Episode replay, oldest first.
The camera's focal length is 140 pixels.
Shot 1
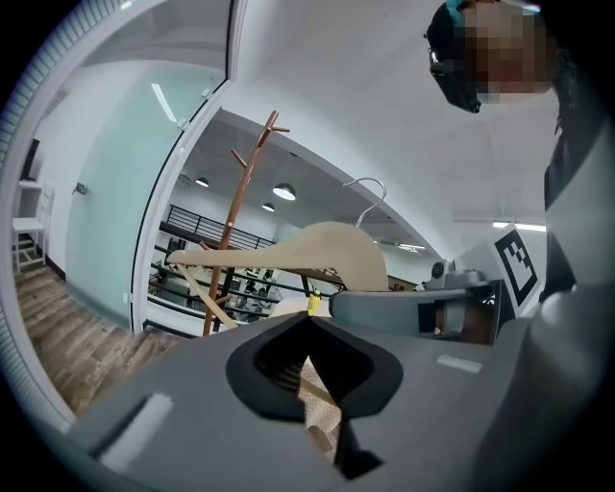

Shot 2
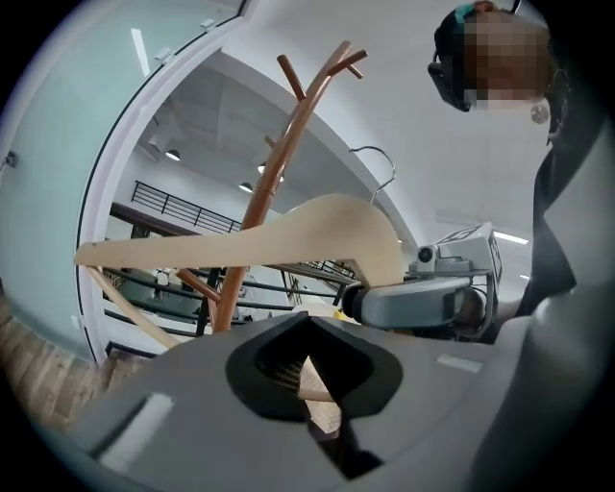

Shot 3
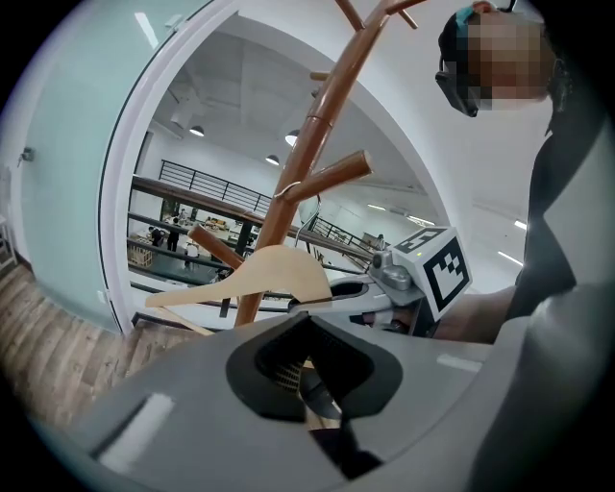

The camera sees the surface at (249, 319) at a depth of 8.4 inches.
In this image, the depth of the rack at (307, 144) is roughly 5.2 inches.
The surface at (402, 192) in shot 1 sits 81.7 inches from the camera.
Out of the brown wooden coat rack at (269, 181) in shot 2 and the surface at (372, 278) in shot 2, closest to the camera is the surface at (372, 278) in shot 2.
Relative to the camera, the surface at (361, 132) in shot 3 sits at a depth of 108.9 inches.
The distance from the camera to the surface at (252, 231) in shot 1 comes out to 256.2 inches.
